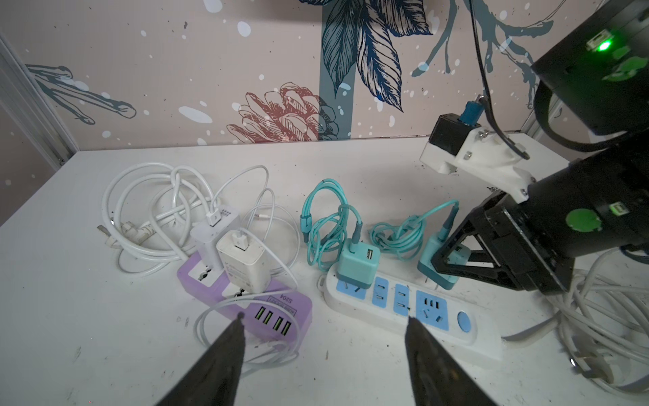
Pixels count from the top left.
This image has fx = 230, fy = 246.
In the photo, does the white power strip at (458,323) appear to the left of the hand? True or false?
False

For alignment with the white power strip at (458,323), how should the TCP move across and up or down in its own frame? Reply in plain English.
The alignment correction needed for the white power strip at (458,323) in gripper coordinates is 5.7 in to the right and 5.3 in down.

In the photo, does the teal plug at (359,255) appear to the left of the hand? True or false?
False

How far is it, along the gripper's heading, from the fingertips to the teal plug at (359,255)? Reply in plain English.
Depth-wise, along the approach, the teal plug at (359,255) lies in front of the fingers by 5.0 in.

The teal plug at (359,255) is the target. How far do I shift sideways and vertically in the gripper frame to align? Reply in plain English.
Aligning the claw with the teal plug at (359,255) in the gripper's frame takes 1.5 in to the right and 2.8 in down.

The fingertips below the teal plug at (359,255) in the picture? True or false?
True.

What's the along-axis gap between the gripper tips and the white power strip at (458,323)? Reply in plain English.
The axial distance from the jaws to the white power strip at (458,323) is 3.9 in.

